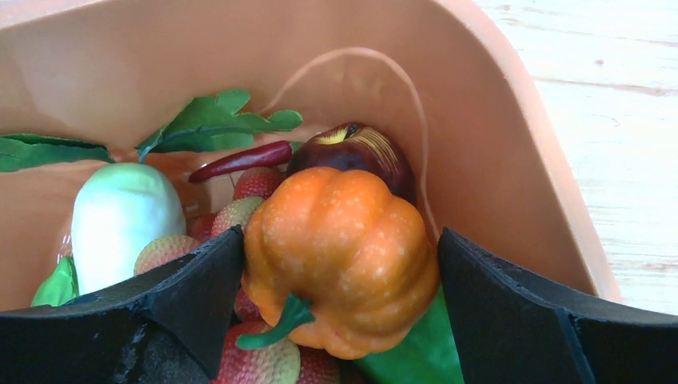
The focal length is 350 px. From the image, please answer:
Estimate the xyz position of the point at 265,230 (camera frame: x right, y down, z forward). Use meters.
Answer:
(-0.029, 0.013, 0.125)

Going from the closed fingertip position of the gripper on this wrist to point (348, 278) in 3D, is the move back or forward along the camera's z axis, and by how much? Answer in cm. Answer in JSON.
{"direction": "back", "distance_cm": 3.1}

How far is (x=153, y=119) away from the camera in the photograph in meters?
0.17

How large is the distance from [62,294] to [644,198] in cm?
41.5

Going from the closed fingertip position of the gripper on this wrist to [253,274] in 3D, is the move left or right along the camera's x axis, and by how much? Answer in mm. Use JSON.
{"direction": "left", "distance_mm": 34}

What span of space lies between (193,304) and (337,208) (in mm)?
53

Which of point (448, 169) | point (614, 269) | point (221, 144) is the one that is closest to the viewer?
point (448, 169)

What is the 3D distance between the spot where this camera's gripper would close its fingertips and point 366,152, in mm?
51

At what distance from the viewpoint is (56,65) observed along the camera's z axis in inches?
4.68

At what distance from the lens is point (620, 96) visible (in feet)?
0.93

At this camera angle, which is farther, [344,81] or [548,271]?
[344,81]

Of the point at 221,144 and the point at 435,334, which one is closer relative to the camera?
the point at 435,334

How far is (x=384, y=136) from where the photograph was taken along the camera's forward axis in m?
0.19

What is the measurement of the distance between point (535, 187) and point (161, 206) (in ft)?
0.57

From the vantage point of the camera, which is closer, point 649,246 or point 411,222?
point 411,222

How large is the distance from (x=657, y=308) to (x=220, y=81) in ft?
1.15

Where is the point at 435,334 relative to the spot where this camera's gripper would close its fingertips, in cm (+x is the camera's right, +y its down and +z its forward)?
(4.4, 4.9, 1.4)

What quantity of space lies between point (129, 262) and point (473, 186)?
0.542 feet

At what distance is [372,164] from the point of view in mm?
177

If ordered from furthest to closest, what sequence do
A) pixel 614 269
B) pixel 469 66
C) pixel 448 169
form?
pixel 614 269
pixel 448 169
pixel 469 66

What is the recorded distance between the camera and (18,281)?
0.640ft

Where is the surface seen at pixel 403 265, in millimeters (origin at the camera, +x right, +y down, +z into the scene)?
(20, 25, 122)

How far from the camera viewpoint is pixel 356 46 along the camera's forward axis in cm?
14.2

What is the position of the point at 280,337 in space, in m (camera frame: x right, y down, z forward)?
(-0.025, 0.054, 0.131)

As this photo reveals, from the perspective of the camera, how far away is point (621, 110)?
28.2 centimetres

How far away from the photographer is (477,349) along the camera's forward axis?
0.344 feet

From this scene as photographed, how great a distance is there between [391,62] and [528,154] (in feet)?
0.22
